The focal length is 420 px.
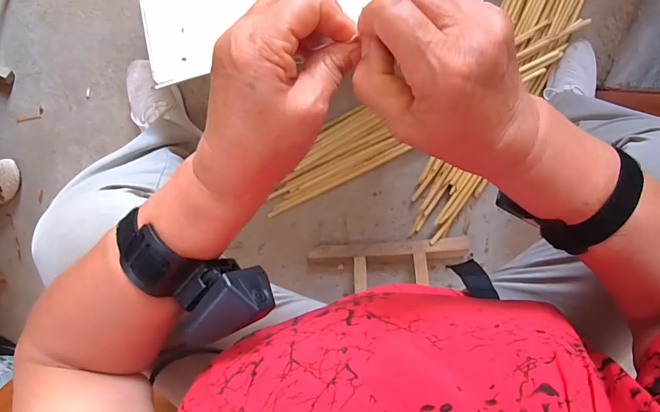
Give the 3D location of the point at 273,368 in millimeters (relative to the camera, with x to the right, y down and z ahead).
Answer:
(-31, 95, 229)

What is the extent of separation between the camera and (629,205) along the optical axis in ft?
0.649

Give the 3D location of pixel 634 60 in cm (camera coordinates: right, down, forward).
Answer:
(55.5, -23.8, 57.0)

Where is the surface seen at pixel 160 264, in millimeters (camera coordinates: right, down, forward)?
(-93, 35, 217)

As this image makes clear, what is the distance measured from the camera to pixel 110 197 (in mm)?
317

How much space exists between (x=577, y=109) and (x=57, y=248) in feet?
2.031

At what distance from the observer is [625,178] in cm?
20.2

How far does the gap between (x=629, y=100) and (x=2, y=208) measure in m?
1.311

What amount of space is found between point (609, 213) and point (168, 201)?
0.815 ft

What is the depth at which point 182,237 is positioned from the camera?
21.7 centimetres

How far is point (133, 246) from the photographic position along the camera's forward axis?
221 millimetres

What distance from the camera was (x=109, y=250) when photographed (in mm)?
228

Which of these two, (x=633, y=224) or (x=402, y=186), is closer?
(x=633, y=224)

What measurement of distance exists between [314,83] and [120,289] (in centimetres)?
16.4

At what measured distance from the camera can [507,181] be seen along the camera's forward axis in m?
0.217

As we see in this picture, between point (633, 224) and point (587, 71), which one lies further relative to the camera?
point (587, 71)

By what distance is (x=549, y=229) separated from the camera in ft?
0.776

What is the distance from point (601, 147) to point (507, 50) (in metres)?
0.094

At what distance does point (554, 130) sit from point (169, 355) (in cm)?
32.5

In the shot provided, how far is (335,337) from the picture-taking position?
0.250m
